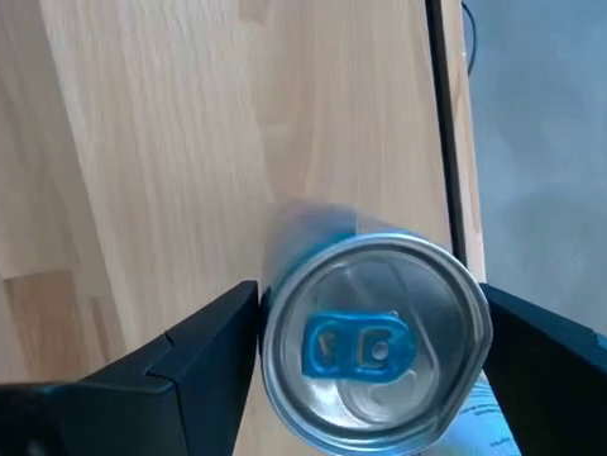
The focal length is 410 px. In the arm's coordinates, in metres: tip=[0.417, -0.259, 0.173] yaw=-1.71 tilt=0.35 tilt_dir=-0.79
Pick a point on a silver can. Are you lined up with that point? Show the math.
Silver can: at (376, 335)
Spot straight below the gripper: (375, 299)
Error right in the picture ≈ -0.008 m
Error up in the picture ≈ -0.001 m
Picture right, in the arm's axes = (cos(yaw), sin(yaw)) = (cos(-1.71), sin(-1.71)) = (-0.139, -0.990)
Picture up, in the arm's axes = (-sin(yaw), cos(yaw)) = (0.990, -0.139)
Move = error right × picture right + error up × picture up = -0.008 × (-0.139, -0.990) + (-0.001) × (0.990, -0.139) = (0.000, 0.008) m
New position = tip + move = (0.417, -0.259) + (0.000, 0.008) = (0.417, -0.251) m
Length of the move = √(0.000² + 0.008²) = 0.008 m
Lined up (within 0.02 m)? 0.008 < 0.02, so yes
